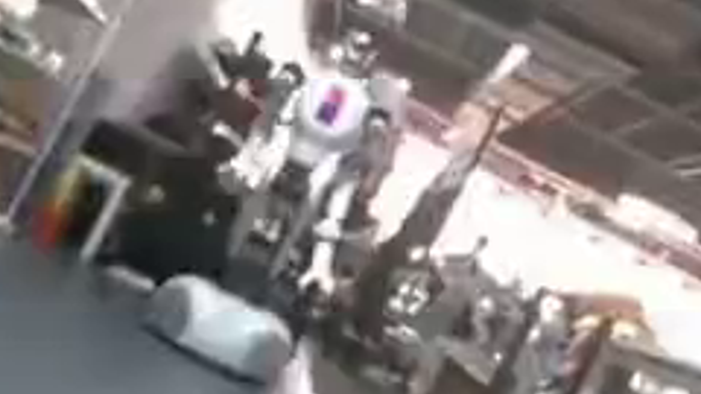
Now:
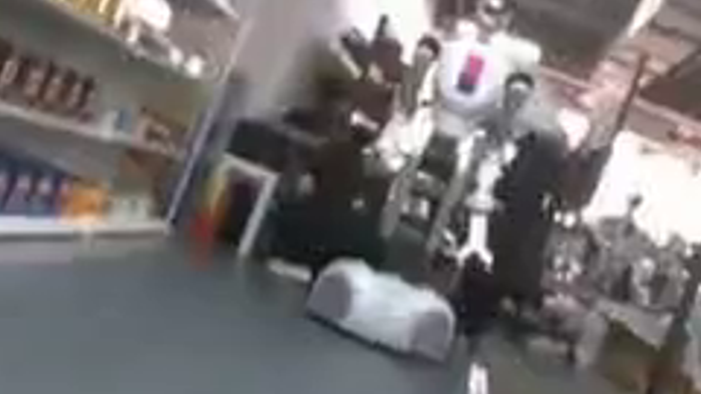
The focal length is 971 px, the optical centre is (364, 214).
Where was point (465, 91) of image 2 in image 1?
[325, 121]
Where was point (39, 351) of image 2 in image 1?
out of view
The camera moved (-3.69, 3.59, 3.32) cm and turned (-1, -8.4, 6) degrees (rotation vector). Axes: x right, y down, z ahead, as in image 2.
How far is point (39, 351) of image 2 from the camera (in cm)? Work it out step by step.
Same point in image 1: out of view, so can't triangulate
Depth ≈ 211.7 cm
